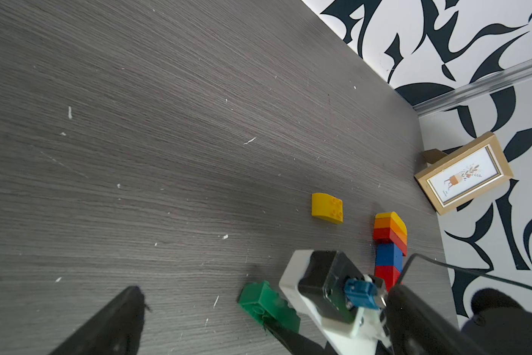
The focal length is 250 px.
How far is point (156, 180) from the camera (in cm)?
24.0
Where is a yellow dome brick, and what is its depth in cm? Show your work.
Pixel: (326, 207)
Edges: (311, 202), (343, 212)
Size in the image = √((343 - 311)² + (212 - 202)²) = 34 px
True size ≈ 5.3 cm
Distance = focal length · true size / size in the image = 250 · 5.3 / 34 = 39.0 cm
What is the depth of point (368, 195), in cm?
49.6
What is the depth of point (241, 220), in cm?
29.1
